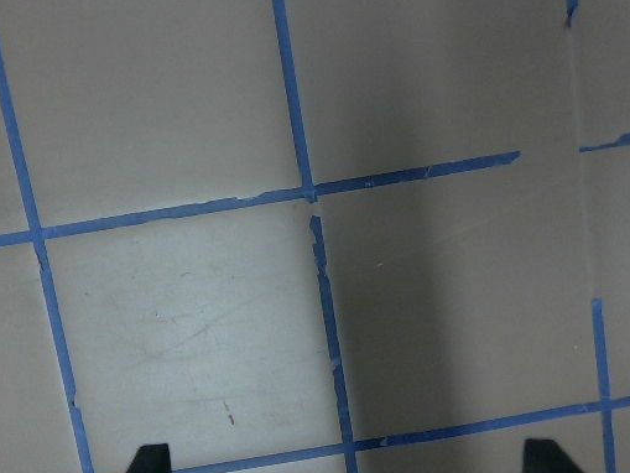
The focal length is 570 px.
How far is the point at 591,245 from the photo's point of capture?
519mm

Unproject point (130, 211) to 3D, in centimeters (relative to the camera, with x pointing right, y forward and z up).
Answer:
(-16.0, 49.5, 2.2)

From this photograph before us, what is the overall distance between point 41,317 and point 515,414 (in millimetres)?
439

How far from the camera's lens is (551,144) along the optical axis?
507mm

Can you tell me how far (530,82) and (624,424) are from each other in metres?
0.327

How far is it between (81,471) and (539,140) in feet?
1.668

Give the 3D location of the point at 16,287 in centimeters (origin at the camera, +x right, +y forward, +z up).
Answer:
(-26.3, 49.8, -4.5)

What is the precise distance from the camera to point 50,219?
492 millimetres

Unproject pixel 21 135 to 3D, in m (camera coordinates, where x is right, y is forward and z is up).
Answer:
(-0.250, 0.483, 0.086)

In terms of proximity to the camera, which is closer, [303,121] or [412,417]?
[303,121]

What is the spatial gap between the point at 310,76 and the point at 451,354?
0.910ft

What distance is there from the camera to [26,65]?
0.477 meters

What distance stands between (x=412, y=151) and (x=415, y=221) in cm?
6.0

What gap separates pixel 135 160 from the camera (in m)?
0.490

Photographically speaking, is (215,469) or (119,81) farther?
(215,469)

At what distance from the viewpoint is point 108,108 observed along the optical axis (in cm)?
48.4

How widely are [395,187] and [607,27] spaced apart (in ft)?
0.732

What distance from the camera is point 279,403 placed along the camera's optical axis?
52.2cm

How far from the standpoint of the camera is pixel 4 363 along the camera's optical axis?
505 mm

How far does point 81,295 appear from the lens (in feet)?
1.645
